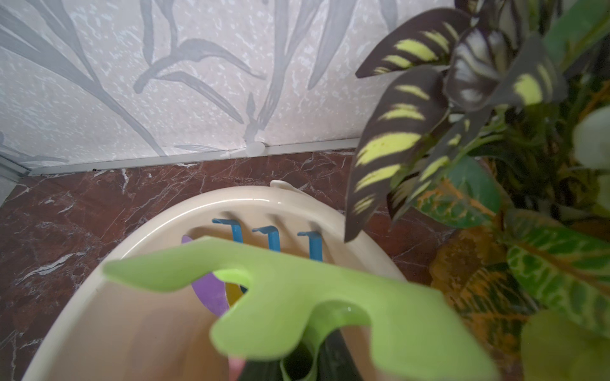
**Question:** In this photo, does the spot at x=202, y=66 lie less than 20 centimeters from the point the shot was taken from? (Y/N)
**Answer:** N

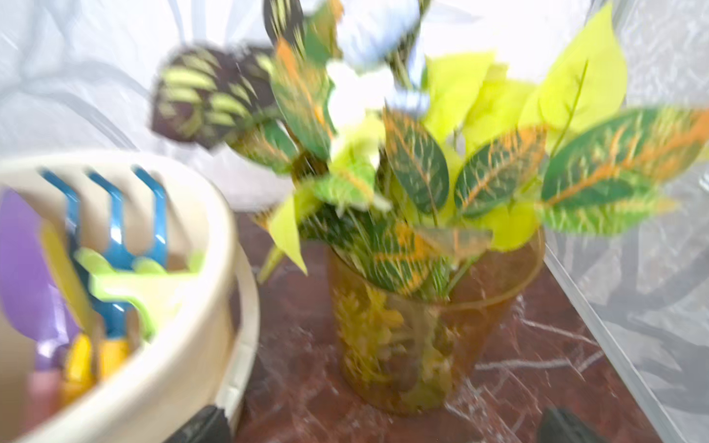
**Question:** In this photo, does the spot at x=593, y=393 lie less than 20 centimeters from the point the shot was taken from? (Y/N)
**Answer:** N

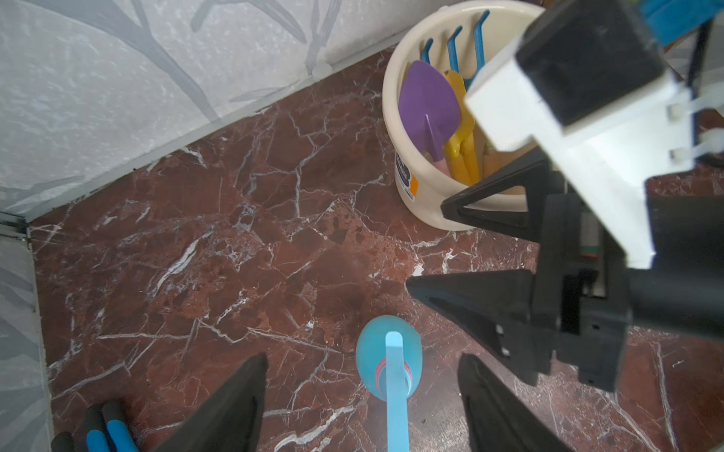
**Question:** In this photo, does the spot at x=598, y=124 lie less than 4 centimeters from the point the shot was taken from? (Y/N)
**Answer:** N

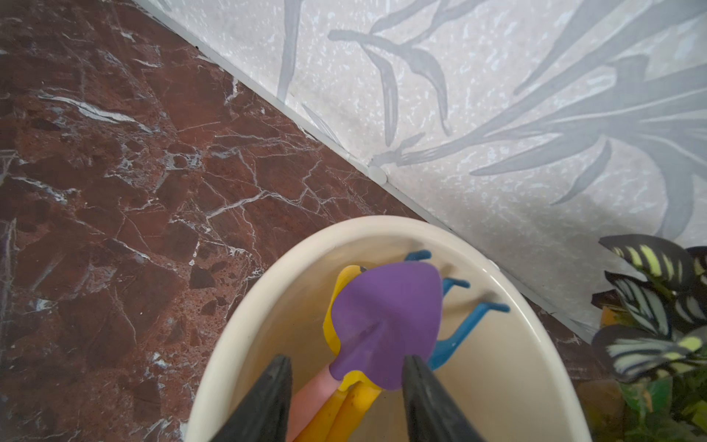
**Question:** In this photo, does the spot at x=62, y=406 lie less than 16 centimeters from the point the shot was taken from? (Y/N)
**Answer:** N

